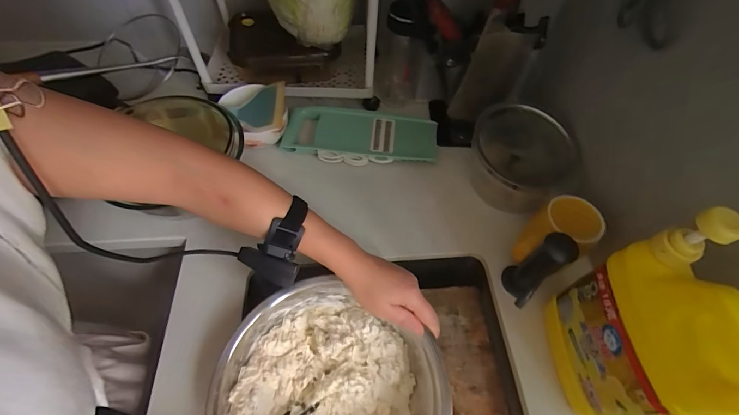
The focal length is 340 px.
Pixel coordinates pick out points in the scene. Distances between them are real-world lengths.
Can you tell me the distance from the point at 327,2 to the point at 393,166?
0.27 metres

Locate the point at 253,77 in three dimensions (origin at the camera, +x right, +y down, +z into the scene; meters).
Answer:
(-0.210, -0.236, 0.623)

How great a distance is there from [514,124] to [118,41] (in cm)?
79.5

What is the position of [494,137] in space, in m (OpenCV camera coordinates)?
(0.203, -0.114, 0.560)

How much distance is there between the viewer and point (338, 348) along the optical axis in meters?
0.41

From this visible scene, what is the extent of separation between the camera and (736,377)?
0.817ft

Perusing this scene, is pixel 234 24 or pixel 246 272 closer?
pixel 246 272

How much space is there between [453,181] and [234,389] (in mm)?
427

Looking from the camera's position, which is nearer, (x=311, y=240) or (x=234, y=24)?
(x=311, y=240)

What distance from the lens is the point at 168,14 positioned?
2.218 feet

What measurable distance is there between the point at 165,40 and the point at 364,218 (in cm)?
56.6

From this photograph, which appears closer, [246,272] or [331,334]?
[331,334]

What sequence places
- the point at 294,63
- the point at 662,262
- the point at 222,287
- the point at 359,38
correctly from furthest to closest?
the point at 359,38 → the point at 294,63 → the point at 222,287 → the point at 662,262

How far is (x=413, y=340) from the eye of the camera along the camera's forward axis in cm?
42.8

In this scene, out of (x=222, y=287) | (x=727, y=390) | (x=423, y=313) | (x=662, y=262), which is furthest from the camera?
(x=222, y=287)

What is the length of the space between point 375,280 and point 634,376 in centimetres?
25.9

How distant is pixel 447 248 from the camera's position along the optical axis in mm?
516

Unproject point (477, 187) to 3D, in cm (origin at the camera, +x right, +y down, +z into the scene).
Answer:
(17.6, -3.3, 56.4)

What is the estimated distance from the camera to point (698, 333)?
0.889ft

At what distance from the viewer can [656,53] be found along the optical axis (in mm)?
412

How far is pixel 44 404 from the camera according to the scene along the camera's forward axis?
0.662ft

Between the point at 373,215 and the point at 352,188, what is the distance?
0.201ft

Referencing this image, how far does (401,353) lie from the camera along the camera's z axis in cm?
43.4
